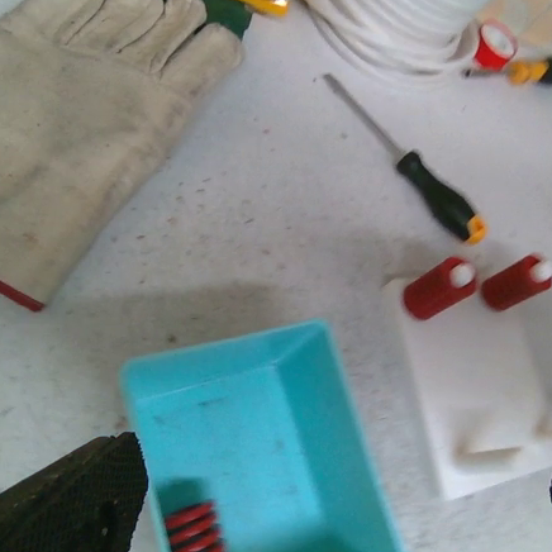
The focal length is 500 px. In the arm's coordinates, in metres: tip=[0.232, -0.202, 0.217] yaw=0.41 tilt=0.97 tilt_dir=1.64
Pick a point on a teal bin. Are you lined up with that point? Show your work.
Teal bin: pixel (223, 351)
Going straight down, the gripper lands at: (190, 502)
Gap right in the picture ≈ 0.000 m
Gap up in the picture ≈ 0.071 m
Picture right, in the arm's axes = (cos(yaw), sin(yaw)) = (cos(0.41), sin(0.41)) = (0.917, 0.399)
Picture up, in the arm's axes = (-sin(yaw), cos(yaw)) = (-0.399, 0.917)
Move = gap right × picture right + gap up × picture up = 0.000 × (0.917, 0.399) + 0.071 × (-0.399, 0.917) = (-0.028, 0.065) m
Goal = tip + move = (0.232, -0.202) + (-0.028, 0.065) = (0.204, -0.137) m
Distance to move = √((-0.028)² + 0.065²) = 0.071 m
Lined up (within 0.02 m)? 0.071 ≥ 0.02, so no
